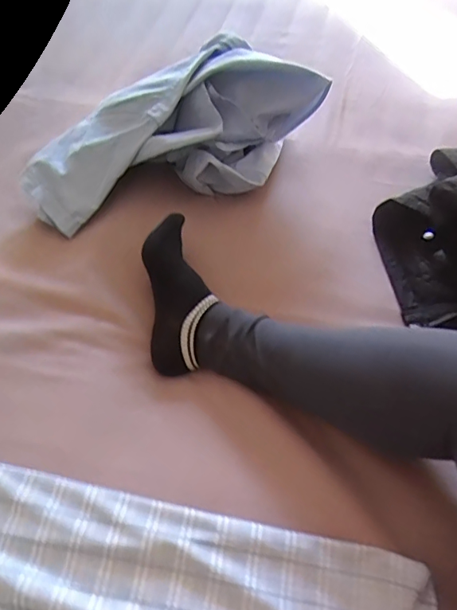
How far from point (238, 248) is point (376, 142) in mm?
359

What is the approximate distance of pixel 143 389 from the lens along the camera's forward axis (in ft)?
1.963

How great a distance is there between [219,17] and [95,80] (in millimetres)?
375

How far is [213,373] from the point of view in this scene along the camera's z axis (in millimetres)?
616

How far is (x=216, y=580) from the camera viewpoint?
458mm

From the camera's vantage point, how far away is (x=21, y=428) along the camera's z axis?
22.16 inches

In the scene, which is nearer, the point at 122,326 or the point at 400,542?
the point at 400,542

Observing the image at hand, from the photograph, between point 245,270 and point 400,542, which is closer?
point 400,542

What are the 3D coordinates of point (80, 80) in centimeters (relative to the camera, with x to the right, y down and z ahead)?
(-29.4, -44.8, 95.9)

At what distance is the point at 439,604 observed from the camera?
0.451m

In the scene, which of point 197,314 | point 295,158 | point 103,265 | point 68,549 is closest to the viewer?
point 68,549

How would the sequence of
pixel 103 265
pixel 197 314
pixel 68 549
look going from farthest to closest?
1. pixel 103 265
2. pixel 197 314
3. pixel 68 549

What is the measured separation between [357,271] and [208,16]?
31.23 inches

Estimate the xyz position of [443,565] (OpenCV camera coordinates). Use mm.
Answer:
(207, 250, 462)

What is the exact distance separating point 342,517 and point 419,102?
82.3 centimetres

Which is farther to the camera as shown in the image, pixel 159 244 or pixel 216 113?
pixel 216 113

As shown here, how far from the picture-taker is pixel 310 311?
670 millimetres

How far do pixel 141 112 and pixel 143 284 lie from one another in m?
0.273

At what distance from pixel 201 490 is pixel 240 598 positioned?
111 mm

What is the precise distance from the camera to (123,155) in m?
0.726

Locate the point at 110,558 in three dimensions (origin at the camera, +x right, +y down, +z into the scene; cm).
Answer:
(-11.5, 24.7, 46.9)

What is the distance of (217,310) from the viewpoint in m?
0.612

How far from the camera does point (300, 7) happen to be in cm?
106.7
